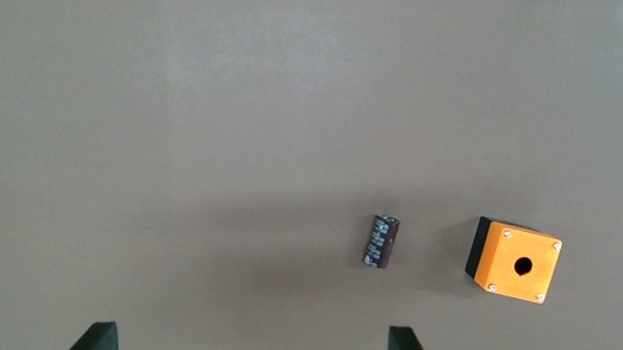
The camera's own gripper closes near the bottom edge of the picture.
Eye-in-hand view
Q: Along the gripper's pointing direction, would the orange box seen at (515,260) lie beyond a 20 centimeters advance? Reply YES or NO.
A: YES
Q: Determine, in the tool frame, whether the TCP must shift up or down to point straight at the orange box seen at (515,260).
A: The gripper should go down.
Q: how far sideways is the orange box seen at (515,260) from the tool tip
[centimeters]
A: About 27.2 centimeters to the right.
